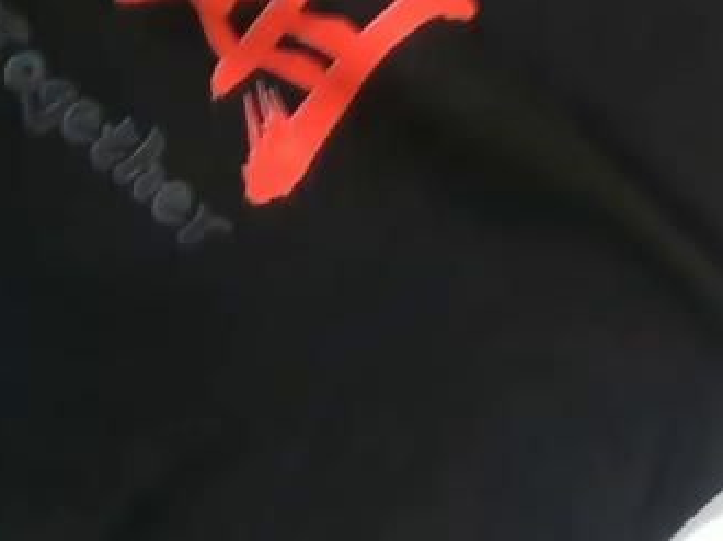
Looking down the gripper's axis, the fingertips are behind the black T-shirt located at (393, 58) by 6.0 inches.
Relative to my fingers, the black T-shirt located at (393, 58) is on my left.
